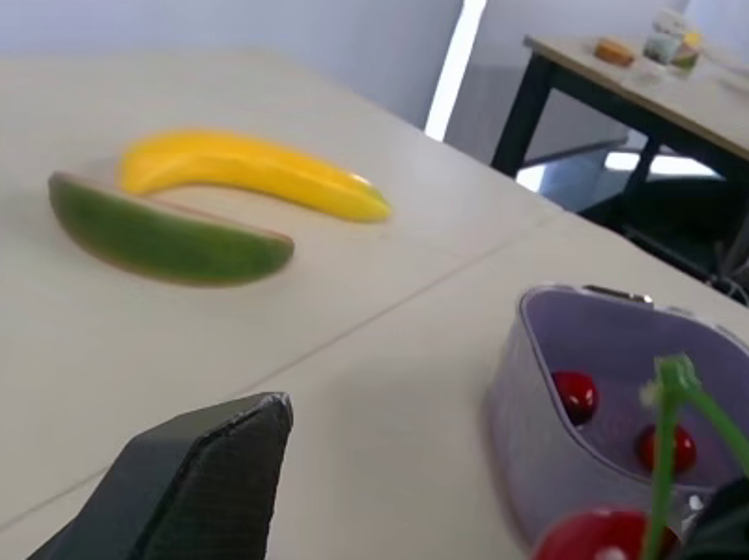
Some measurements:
### Would you mind estimating how wide the green fruit slice is, in m?
0.042

### From the camera, how far is the green fruit slice, in m?
0.402

